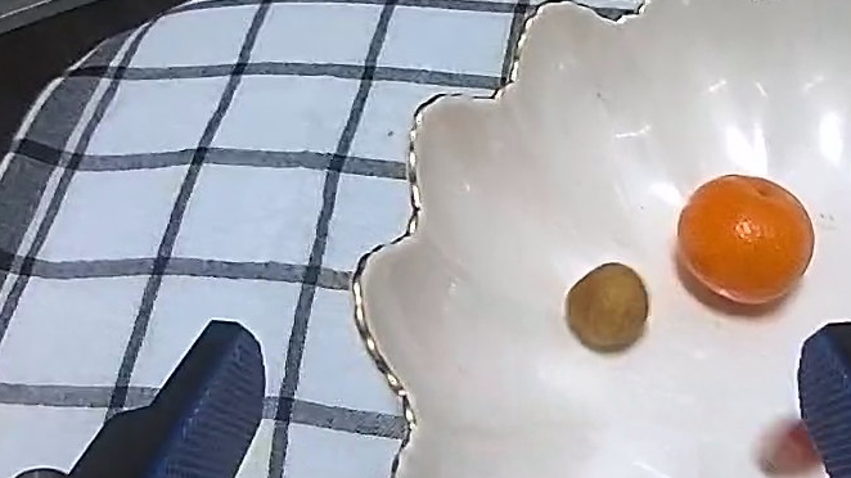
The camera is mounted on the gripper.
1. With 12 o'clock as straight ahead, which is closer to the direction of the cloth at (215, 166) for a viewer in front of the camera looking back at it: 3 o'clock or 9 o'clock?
3 o'clock.
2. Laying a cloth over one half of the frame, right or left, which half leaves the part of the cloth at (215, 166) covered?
Left.
